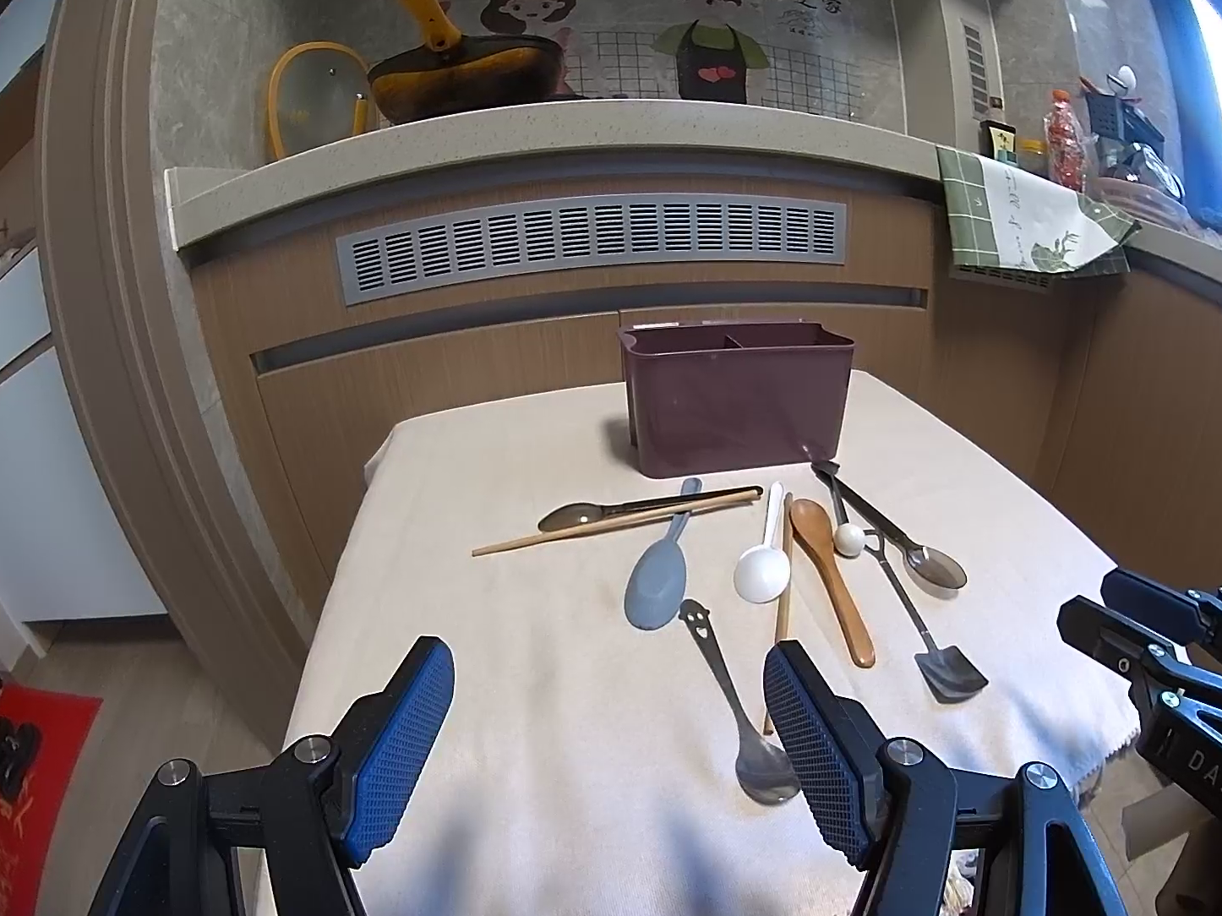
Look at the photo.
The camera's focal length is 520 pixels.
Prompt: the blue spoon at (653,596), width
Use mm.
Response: 30 mm

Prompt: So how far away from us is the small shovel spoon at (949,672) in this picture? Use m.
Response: 0.227 m

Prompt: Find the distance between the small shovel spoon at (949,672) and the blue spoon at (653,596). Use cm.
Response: 17.6 cm

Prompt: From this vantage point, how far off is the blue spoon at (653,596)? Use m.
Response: 0.291 m

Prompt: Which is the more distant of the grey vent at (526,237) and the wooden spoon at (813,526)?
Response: the grey vent

